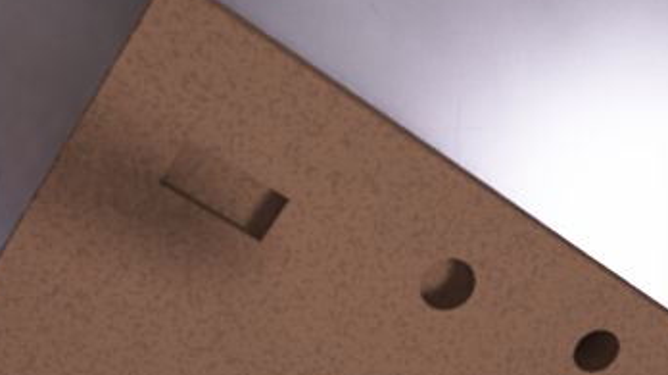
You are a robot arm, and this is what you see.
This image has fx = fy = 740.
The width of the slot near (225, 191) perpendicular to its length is 10 mm.
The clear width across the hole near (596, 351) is 11 mm.
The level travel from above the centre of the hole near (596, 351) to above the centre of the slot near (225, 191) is 90 mm.
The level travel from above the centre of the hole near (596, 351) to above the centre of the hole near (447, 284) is 40 mm.
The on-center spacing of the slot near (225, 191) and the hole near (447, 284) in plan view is 50 mm.
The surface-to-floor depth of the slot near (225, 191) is 4 mm.
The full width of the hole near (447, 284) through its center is 12 mm.
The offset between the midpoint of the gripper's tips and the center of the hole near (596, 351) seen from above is 71 mm.
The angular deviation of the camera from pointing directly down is 20°.
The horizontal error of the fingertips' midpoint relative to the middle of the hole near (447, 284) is 40 mm.
